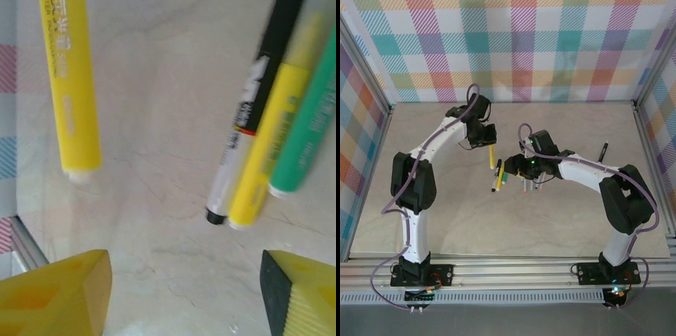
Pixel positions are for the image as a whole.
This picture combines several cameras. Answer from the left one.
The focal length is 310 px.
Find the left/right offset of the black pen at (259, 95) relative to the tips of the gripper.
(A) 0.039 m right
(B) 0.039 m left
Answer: A
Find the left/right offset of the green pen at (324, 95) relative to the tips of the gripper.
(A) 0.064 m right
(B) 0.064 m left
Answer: A
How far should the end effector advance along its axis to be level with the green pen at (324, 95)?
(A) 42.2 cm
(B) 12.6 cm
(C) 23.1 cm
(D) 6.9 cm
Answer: D
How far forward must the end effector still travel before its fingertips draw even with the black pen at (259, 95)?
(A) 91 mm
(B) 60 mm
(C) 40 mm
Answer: A
